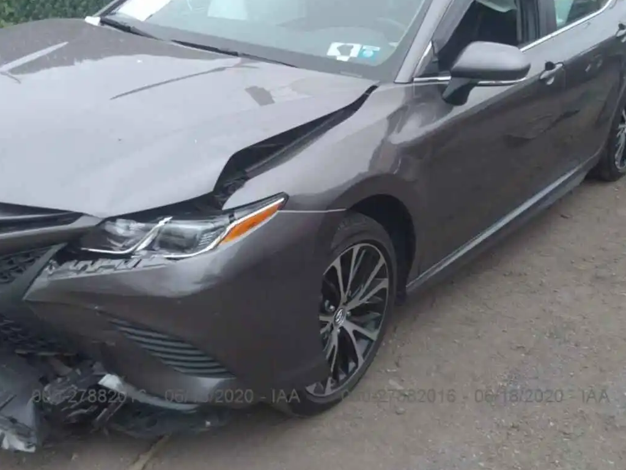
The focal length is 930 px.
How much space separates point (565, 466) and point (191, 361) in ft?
4.63

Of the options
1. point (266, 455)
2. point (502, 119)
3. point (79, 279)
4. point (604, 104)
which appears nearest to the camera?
point (79, 279)

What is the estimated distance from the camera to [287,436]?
3.33 metres

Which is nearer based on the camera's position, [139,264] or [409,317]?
[139,264]

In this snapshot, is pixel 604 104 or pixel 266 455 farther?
pixel 604 104

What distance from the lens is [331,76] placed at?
3509 millimetres

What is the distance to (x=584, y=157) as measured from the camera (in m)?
5.12

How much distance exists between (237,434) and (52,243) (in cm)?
102

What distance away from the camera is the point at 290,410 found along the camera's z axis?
128 inches

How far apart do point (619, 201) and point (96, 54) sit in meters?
3.48

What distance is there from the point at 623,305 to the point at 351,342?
1.66m

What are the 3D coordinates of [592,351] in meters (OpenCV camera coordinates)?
(1.21, 0.50, 4.04)

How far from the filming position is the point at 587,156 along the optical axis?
5.17 m

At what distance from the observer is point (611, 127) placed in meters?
5.39

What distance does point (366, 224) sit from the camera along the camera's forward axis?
10.8 ft

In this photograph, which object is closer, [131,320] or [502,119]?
[131,320]

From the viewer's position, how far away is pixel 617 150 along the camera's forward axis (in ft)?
19.0

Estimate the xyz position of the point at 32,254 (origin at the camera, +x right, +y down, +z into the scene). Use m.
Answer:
(-0.83, 0.06, 2.76)

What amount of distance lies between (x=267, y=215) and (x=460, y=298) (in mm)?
1777

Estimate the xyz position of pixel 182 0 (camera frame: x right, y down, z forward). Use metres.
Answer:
(-0.60, -1.07, 4.17)

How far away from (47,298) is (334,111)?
1.18m

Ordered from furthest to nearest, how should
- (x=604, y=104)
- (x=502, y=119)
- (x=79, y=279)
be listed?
(x=604, y=104)
(x=502, y=119)
(x=79, y=279)

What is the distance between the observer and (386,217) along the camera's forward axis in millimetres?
3507
